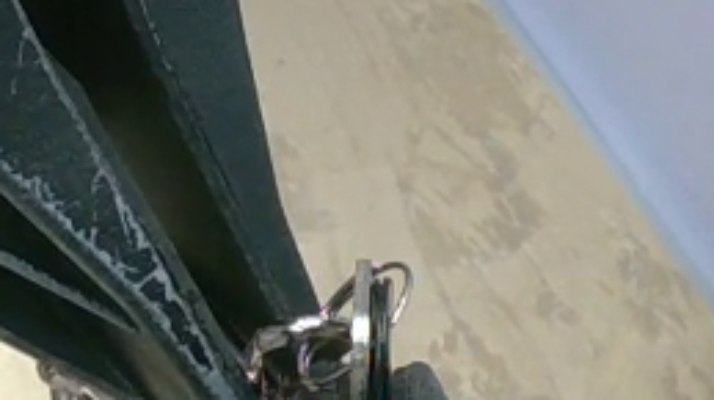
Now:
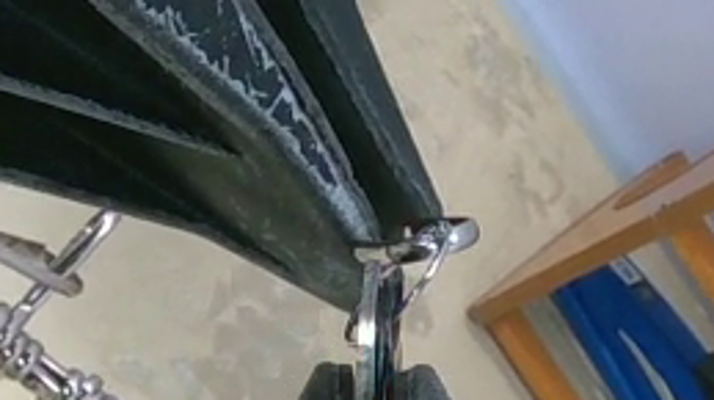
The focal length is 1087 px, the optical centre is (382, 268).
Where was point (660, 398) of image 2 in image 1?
out of view
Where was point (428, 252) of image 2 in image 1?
moved
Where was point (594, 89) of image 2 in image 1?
out of view
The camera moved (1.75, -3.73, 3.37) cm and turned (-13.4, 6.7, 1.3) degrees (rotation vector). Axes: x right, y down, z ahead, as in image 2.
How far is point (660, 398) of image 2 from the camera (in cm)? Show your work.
In image 1: out of view, so can't triangulate
Estimated depth ≈ 59.3 cm
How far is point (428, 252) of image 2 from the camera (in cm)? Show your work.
In image 1: it moved, so can't triangulate
Estimated depth ≈ 15.6 cm
